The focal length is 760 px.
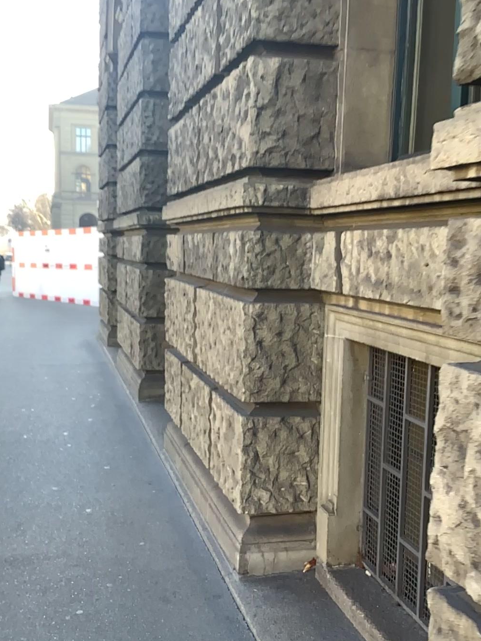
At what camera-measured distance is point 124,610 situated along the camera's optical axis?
10.3 ft

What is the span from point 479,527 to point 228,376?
2282mm

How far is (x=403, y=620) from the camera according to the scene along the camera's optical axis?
111 inches

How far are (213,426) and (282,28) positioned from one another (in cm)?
191

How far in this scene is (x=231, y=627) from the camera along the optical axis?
2983mm

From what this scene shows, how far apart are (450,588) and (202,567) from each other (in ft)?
7.04

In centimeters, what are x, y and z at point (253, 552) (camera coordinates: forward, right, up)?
(346, 6, -106)

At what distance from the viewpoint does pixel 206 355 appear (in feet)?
13.3

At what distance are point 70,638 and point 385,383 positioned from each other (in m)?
1.58

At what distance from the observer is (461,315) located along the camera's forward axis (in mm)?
1600

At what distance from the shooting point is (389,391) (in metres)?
3.07

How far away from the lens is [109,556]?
12.1 feet

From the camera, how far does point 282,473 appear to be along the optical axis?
341 cm

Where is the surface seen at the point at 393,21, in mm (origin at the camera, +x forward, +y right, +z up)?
(3247, 638, 1250)

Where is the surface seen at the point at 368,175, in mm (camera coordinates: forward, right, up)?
(2670, 441, 500)

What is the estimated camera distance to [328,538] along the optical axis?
3.32 m
